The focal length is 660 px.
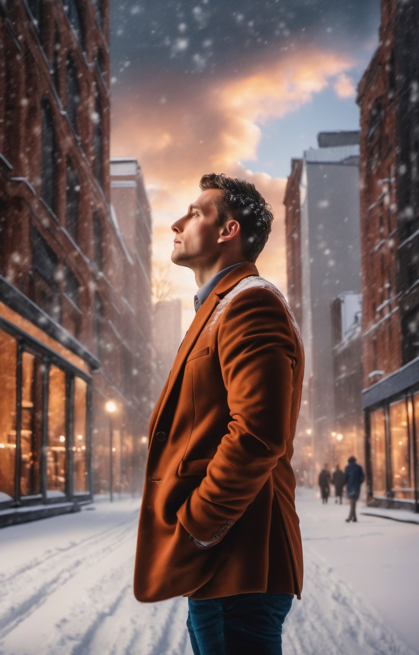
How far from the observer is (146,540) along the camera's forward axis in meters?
1.79

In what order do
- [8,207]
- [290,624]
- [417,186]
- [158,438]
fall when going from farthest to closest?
1. [417,186]
2. [8,207]
3. [290,624]
4. [158,438]

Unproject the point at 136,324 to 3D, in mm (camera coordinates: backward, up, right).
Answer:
(-55281, 221, -6112)

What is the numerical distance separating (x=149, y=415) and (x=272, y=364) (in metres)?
66.9

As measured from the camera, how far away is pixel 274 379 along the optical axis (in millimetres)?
1667

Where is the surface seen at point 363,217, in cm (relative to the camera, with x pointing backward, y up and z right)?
(-3416, 563, 794)

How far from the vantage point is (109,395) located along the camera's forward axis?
38312mm

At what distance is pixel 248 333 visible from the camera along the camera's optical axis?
5.69 ft

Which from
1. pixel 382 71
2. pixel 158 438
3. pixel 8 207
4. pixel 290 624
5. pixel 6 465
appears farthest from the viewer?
pixel 382 71

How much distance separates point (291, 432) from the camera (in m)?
1.97

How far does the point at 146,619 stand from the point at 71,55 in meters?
26.0

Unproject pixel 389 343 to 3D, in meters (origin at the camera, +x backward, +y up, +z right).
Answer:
(-29.27, -0.69, 7.92)

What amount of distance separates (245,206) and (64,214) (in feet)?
78.7

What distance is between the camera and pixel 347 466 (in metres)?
18.0

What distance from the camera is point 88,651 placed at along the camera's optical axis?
15.7ft

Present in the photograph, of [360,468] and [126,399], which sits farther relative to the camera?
[126,399]

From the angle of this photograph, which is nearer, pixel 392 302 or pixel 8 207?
pixel 8 207

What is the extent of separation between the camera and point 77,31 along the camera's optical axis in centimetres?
2886

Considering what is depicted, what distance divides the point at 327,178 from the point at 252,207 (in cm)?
7073

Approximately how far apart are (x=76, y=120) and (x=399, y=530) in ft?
71.1

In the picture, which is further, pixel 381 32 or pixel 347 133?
pixel 347 133

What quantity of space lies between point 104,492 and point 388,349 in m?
17.4

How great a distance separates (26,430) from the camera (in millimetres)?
17781
